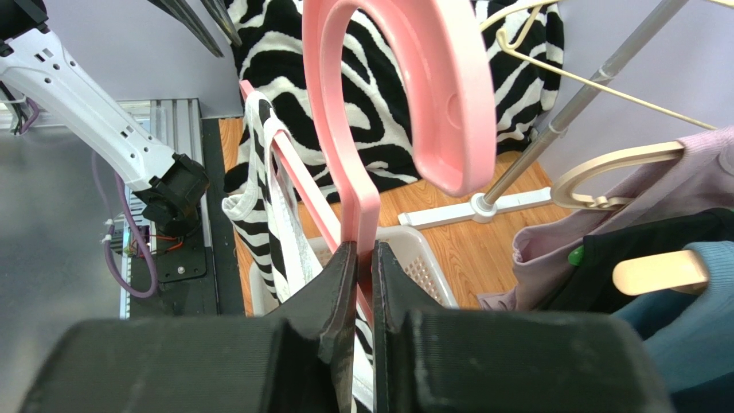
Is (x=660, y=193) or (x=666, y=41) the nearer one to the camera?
(x=660, y=193)

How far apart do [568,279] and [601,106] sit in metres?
0.519

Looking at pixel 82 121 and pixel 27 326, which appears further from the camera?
pixel 27 326

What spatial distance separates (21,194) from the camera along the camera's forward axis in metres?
0.593

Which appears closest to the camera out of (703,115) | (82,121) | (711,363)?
(711,363)

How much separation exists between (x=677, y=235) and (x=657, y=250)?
0.018 m

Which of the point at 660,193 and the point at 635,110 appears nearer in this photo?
the point at 660,193

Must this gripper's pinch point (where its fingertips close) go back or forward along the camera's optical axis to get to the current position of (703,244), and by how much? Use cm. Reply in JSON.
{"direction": "forward", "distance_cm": 8.7}

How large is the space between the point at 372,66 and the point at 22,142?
2.069ft

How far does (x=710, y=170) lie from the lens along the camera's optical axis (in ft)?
0.892

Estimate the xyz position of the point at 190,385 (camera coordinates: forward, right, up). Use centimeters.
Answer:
(3.0, -1.4, -1.5)

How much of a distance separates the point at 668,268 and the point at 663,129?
0.517 metres

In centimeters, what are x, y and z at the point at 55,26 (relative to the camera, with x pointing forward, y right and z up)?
(62.1, -51.9, 30.3)

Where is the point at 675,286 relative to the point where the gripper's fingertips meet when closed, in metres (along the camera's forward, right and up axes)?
(0.088, 0.204, -0.036)

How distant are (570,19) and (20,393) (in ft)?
3.564

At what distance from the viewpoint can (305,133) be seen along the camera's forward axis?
637mm

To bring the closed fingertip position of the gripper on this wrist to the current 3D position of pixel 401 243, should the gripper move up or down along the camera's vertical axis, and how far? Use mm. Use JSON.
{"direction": "down", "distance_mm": 42}

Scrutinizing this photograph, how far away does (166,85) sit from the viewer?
0.746 metres

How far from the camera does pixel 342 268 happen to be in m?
0.108

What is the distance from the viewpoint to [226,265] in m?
0.602

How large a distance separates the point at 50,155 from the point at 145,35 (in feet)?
0.889

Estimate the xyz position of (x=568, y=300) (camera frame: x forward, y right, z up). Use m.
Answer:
(0.366, 0.206, -0.095)

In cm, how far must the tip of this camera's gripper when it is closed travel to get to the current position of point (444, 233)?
58.8

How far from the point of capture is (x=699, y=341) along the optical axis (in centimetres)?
28.0

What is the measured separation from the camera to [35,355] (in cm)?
47.3

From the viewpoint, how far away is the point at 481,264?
2.260 ft

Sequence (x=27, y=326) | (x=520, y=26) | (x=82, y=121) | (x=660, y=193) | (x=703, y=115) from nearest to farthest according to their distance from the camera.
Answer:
(x=660, y=193) → (x=82, y=121) → (x=27, y=326) → (x=703, y=115) → (x=520, y=26)
